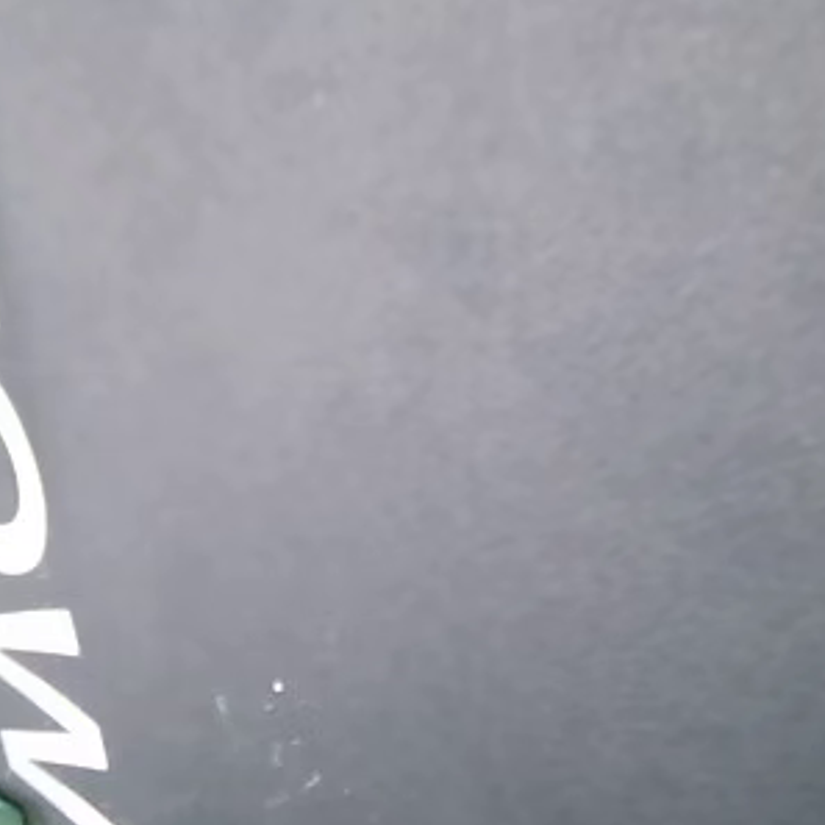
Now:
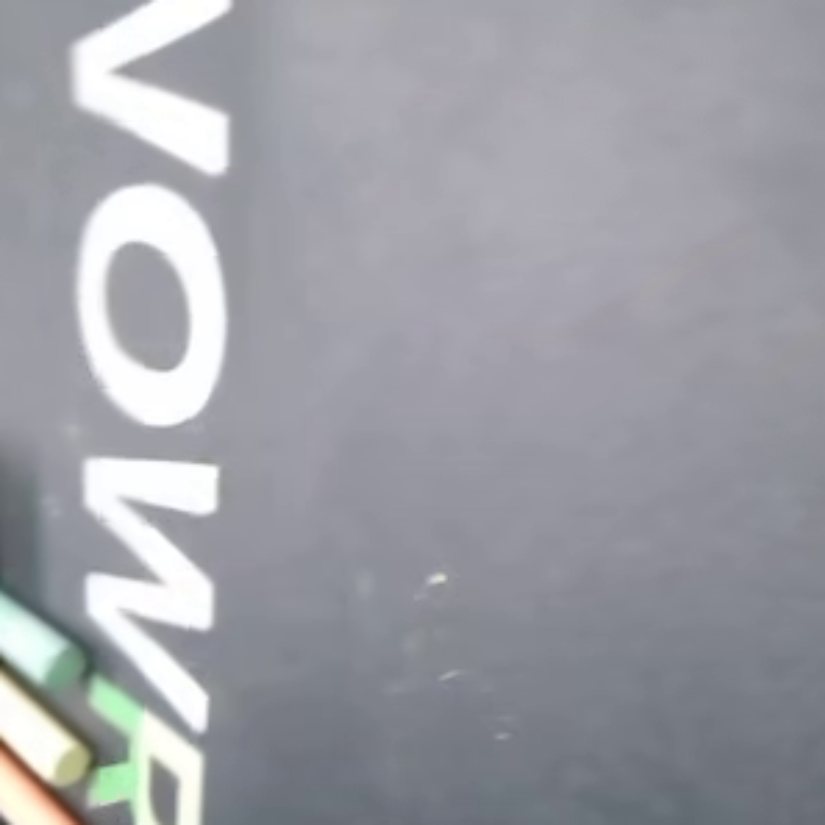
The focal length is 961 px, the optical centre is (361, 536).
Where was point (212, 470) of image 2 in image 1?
[67, 614]
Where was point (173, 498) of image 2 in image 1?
[46, 644]
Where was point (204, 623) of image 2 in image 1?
[102, 763]
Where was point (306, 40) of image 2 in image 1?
[27, 186]
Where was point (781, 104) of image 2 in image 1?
[422, 170]
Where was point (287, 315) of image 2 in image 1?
[86, 450]
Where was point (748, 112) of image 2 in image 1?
[397, 184]
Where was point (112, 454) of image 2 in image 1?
out of view
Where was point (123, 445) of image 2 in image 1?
out of view
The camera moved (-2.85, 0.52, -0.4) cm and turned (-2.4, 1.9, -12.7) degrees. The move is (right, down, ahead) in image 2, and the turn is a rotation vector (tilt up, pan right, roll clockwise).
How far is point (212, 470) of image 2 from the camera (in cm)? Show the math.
Same point in image 1: (67, 614)
Lens distortion: small
With the camera's turn undone = (67, 614) rotated by (2.4, -1.9, 12.7) degrees = (27, 504)
Disparity in x = 27 − 212 = -185 px
Pixels from centre = 27 − 361 = -334 px
Depth = (focal length × move right − pixels from centre × move ahead) / disparity = (961 × (-2.85) − (-334) × (-0.4)) / (-185) = (-2738.85 − 133.6) / (-185) = -2872.45 / (-185) = 15.5 cm
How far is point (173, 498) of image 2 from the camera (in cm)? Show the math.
Same point in image 1: (46, 644)
Lens distortion: small
With the camera's turn undone = (46, 644) rotated by (2.4, -1.9, 12.7) degrees = (0, 529)
Disparity in x = 0 − 173 = -173 px
Pixels from centre = 0 − 361 = -361 px
Depth = (focal length × move right − pixels from centre × move ahead) / disparity = (961 × (-2.85) − (-361) × (-0.4)) / (-173) = (-2738.85 − 144.4) / (-173) = -2883.25 / (-173) = 16.7 cm
